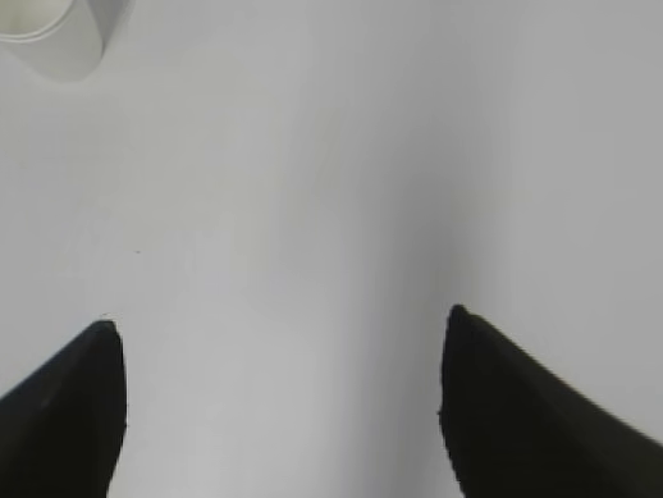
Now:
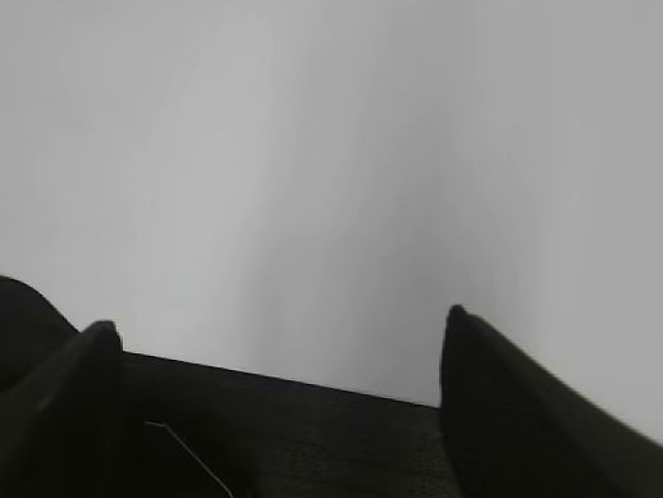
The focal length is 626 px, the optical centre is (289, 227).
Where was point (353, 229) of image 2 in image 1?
[325, 421]
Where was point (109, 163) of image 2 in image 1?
[136, 365]
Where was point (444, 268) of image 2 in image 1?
[395, 453]
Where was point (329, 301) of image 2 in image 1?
[305, 480]
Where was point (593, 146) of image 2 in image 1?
hidden
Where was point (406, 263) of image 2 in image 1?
[365, 449]
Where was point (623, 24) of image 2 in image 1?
[544, 249]
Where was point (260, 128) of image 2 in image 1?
[254, 335]
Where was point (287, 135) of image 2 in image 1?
[275, 341]
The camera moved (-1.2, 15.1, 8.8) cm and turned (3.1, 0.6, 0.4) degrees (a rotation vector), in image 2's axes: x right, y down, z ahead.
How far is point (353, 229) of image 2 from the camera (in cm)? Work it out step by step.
Same point in image 1: (325, 421)
Lens distortion: small
With the camera's turn undone = (325, 421) rotated by (-3.1, -0.6, -0.4) degrees = (321, 458)
Shift in y = 458 − 229 = 229 px
Pixels from centre = 458 − 227 = 231 px
Depth = (focal length × move down − pixels from centre × move ahead) ÷ shift = (626 × 15.1 − 231 × 8.8) ÷ 229 = (9452.6 − 2032.8) ÷ 229 = 7419.8 ÷ 229 = 32.4 cm
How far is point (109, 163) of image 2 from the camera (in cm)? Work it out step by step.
Same point in image 1: (136, 365)
Lens distortion: small
With the camera's turn undone = (136, 365) rotated by (-3.1, -0.6, -0.4) degrees = (128, 403)
Shift in y = 403 − 163 = 240 px
Pixels from centre = 403 − 227 = 176 px
Depth = (focal length × move down − pixels from centre × move ahead) ÷ shift = (626 × 15.1 − 176 × 8.8) ÷ 240 = (9452.6 − 1548.8) ÷ 240 = 7903.8 ÷ 240 = 32.9 cm
